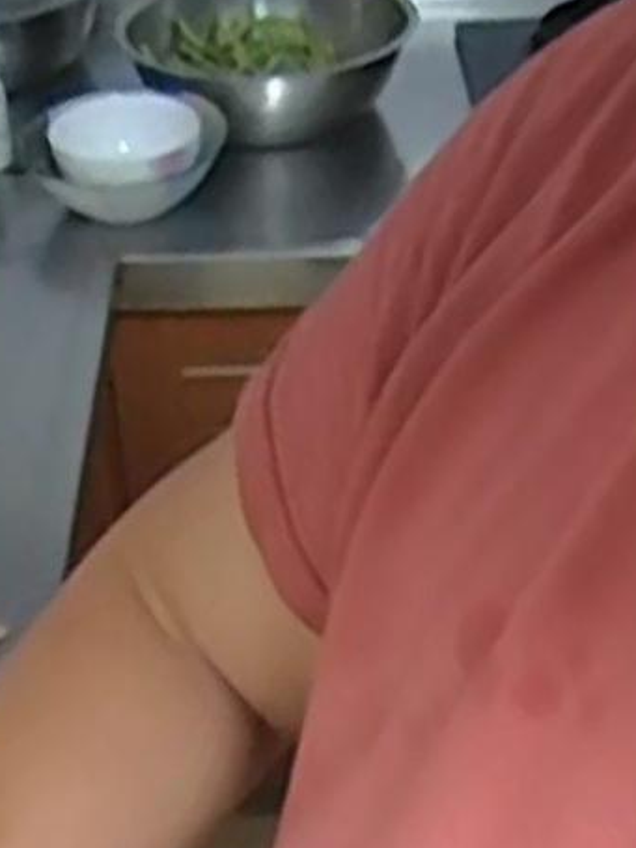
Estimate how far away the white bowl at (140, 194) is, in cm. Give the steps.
Endpoints: (25, 157), (227, 135)
Actual size ≈ 17.5 cm
Size in the image = sqrt((227 - 25)^2 + (157 - 135)^2) = 203 px
Focal length ≈ 1490 px
Depth = focal length * actual size / size in the image = 1490 * 17.5 / 203 = 128.4 cm
